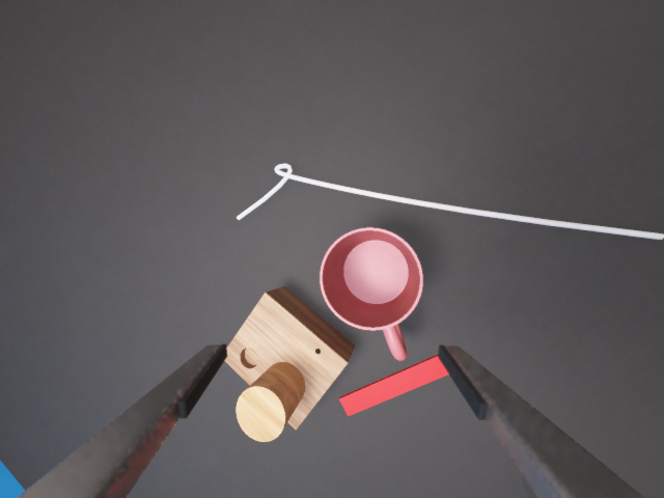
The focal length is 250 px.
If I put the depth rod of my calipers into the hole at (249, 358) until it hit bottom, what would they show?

7 millimeters.

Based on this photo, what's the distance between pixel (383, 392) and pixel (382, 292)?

95 millimeters.

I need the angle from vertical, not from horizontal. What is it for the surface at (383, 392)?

90°.

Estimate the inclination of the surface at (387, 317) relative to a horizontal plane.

88°.

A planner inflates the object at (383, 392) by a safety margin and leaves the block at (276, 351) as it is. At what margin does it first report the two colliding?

19 millimeters.

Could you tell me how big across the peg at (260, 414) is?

39 millimeters.

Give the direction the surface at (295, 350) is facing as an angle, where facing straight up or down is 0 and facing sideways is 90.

0°.

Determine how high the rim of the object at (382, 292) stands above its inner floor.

65 millimeters.

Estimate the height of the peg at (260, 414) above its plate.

42 millimeters.

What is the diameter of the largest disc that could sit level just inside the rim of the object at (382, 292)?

68 millimeters.

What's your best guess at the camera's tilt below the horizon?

76°.

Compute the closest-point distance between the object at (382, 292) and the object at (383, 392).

35 millimeters.

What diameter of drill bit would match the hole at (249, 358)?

19 millimeters.

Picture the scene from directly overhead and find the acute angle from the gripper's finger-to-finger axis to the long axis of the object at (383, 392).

29°.

